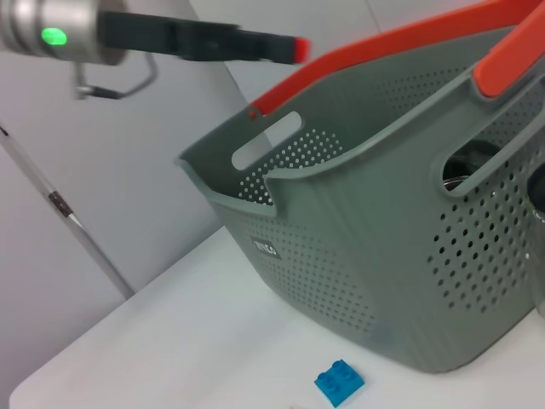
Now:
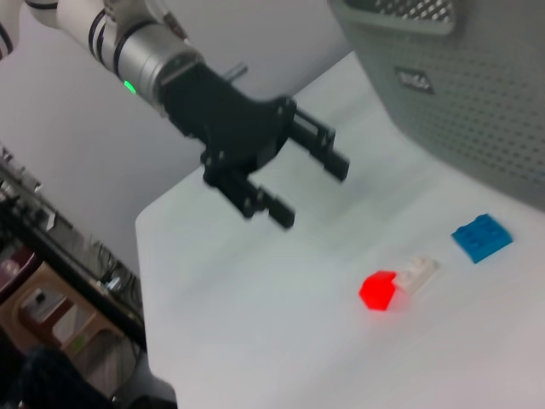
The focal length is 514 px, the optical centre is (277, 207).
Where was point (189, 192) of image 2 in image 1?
[70, 363]
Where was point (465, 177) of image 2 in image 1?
[321, 327]
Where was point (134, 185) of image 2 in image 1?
[11, 359]
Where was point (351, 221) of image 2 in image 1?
[227, 378]
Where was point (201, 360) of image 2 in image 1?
out of view
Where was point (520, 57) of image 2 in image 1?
[326, 234]
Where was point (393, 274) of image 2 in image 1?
out of view
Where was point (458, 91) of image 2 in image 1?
[296, 257]
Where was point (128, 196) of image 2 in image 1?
[4, 372]
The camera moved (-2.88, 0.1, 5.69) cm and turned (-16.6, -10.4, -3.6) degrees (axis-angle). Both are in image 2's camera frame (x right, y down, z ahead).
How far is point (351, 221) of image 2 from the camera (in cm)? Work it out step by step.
Same point in image 1: (227, 378)
Lens distortion: small
Corrected for the turn = (227, 378) rotated by (16.6, 10.4, 3.6) degrees = (316, 222)
Parallax in x = 316 - 351 = -35 px
Pixels from centre = 316 - 277 = 39 px
Depth = (focal length * move right - pixels from centre * move ahead) / parallax = (514 * (-2.88) - 39 * 5.69) / (-35) = (-1480.32 - 221.91) / (-35) = -1702.23 / (-35) = 48.6 cm
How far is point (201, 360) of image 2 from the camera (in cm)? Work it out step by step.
Same point in image 1: out of view, so can't triangulate
Estimated depth: about 47.1 cm
